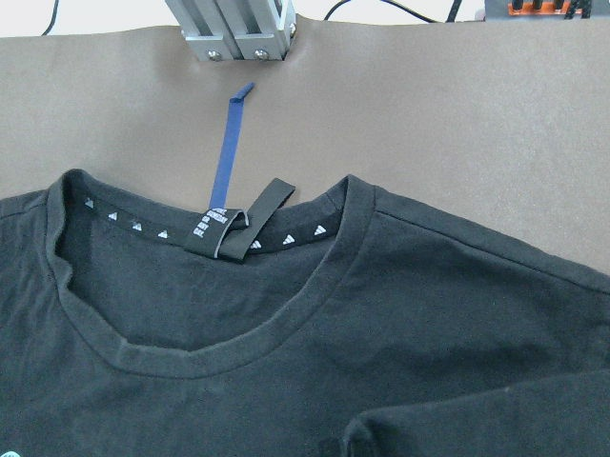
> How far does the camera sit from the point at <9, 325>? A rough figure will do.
0.27 meters
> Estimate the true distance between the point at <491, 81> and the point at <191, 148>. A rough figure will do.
0.19 meters
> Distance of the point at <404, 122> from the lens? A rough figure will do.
0.26 meters
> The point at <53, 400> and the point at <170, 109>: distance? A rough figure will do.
0.19 meters
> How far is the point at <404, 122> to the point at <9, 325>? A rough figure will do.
0.27 meters
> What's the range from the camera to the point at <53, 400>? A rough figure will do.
0.25 meters
